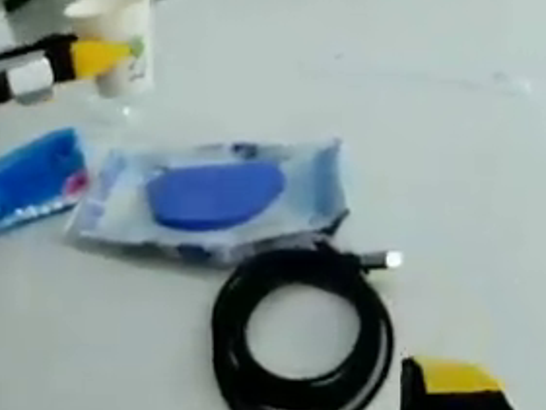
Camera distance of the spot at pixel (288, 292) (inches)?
Somewhere near 10.0 inches.
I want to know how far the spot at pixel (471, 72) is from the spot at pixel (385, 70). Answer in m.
They're about 0.105 metres apart.
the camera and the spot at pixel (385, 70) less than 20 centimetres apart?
no
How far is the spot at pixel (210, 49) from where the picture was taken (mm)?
Close to 564 millimetres.
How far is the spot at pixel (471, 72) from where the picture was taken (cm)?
Depth: 42.3 centimetres.
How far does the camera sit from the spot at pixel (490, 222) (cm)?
27.2 centimetres or so.
